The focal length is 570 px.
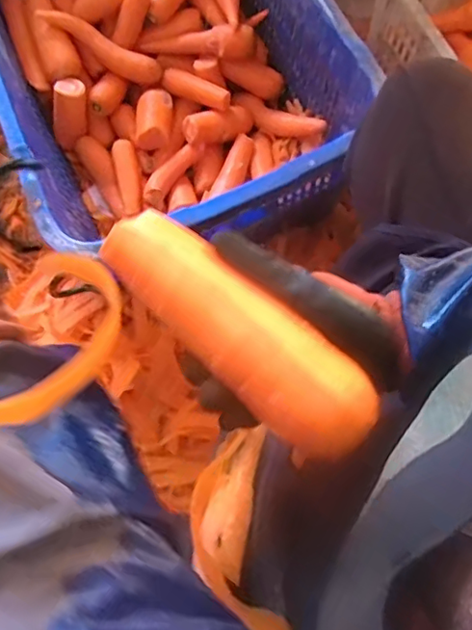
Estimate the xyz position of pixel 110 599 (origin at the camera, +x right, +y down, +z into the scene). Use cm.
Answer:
(-5.4, 12.1, 25.9)

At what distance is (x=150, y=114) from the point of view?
841mm

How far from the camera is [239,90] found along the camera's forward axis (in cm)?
88.1

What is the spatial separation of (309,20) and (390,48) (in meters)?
0.162

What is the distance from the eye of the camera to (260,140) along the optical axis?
0.887 metres

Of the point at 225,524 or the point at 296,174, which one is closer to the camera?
the point at 225,524

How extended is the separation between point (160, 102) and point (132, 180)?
0.420 ft

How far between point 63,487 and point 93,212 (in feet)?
2.148

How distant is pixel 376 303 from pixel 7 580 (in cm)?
23.0

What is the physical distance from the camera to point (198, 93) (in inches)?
33.06

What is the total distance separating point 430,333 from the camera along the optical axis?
0.320 meters

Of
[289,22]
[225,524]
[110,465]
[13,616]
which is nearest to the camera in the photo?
[13,616]

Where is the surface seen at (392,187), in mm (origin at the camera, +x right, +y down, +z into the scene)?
(135, -110, 484)

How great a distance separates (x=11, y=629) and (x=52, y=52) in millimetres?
798

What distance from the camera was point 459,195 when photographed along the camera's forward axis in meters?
0.468

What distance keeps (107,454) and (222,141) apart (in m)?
0.638

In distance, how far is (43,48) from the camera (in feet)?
2.699

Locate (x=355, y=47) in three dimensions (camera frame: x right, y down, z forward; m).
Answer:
(0.143, -0.318, 0.651)

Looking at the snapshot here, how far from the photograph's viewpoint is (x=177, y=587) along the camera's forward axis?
27.8 cm

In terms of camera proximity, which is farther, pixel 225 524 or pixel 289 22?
pixel 289 22

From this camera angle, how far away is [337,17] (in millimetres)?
673

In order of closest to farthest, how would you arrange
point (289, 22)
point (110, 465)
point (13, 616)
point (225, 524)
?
point (13, 616) → point (110, 465) → point (225, 524) → point (289, 22)

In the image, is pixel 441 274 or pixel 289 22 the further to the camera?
pixel 289 22
